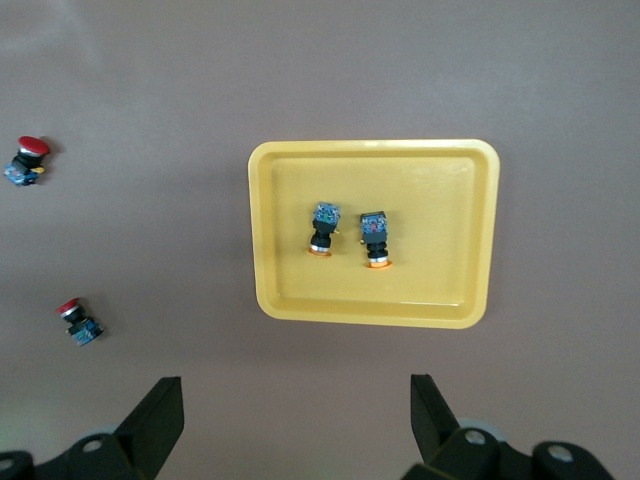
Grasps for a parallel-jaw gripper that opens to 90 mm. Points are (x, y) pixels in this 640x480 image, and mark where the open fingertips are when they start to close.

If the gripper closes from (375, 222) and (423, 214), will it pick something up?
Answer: No

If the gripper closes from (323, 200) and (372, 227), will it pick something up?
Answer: No

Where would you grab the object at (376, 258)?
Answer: [[354, 241], [395, 236]]

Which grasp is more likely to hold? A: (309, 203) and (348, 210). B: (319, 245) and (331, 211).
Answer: A

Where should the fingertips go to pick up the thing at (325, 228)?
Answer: [[307, 225], [343, 232]]

